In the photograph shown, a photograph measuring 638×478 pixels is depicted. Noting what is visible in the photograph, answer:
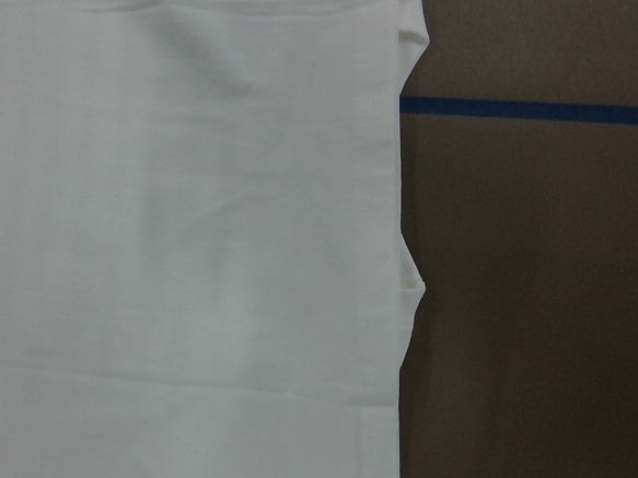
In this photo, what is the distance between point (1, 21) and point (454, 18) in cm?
29.3

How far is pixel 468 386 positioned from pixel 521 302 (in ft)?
0.18

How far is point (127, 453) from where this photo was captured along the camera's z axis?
0.30 meters

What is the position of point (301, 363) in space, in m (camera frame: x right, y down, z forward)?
(-0.010, 0.071, 0.288)

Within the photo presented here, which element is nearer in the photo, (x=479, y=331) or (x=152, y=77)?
(x=479, y=331)

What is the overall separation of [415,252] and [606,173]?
0.371 ft

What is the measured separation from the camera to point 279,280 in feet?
0.96

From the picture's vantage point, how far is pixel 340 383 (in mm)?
285

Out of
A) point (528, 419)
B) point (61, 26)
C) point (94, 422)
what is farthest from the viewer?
point (61, 26)

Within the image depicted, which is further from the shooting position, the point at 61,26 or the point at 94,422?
the point at 61,26

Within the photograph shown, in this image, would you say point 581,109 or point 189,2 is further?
point 189,2

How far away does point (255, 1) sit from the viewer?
31.2cm

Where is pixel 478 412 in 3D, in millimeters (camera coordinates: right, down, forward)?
(87, 95, 278)

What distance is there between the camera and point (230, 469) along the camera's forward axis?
11.35 inches

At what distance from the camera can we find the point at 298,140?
0.30m

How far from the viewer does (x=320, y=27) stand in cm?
30.6

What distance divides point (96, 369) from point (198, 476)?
0.286 feet

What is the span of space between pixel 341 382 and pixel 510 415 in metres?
0.09

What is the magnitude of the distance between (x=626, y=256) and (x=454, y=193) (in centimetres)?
9.7

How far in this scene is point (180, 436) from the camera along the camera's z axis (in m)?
0.29

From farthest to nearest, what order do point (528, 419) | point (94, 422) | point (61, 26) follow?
1. point (61, 26)
2. point (94, 422)
3. point (528, 419)

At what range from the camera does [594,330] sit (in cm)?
27.4

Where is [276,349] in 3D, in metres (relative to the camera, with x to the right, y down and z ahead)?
(-0.024, 0.063, 0.291)
